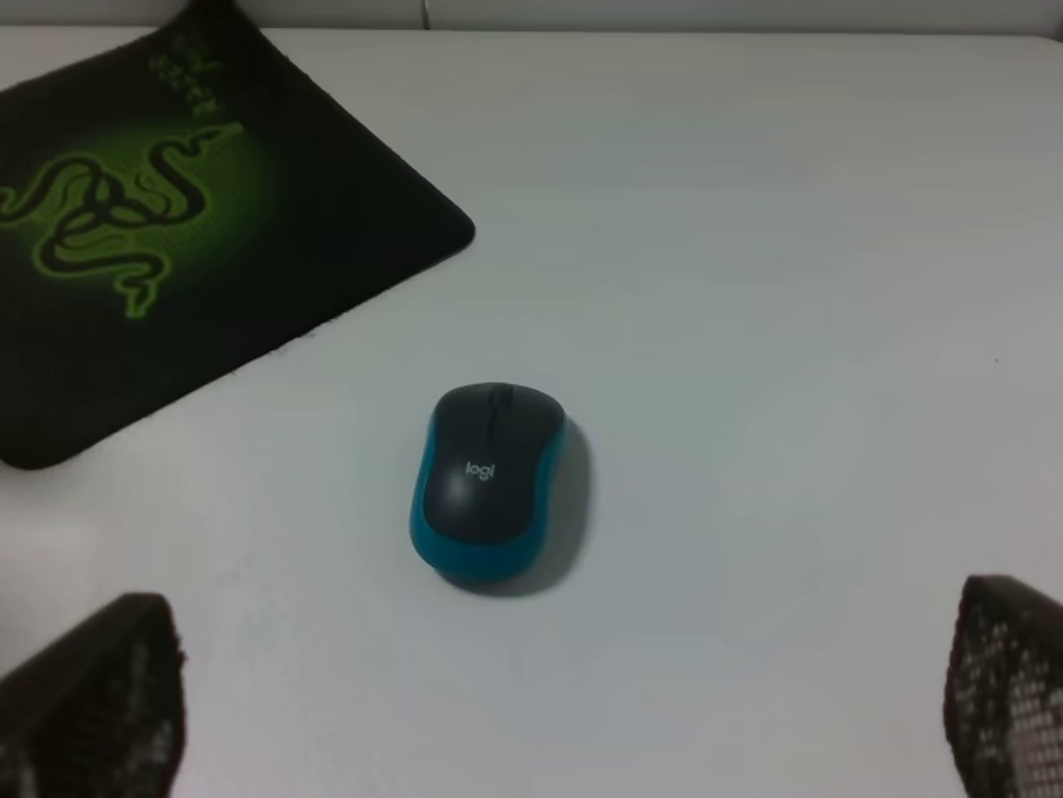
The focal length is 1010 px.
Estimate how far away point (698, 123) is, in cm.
59.4
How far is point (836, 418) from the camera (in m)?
0.46
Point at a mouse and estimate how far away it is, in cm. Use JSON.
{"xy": [495, 433], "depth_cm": 40.2}
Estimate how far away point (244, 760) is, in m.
0.36
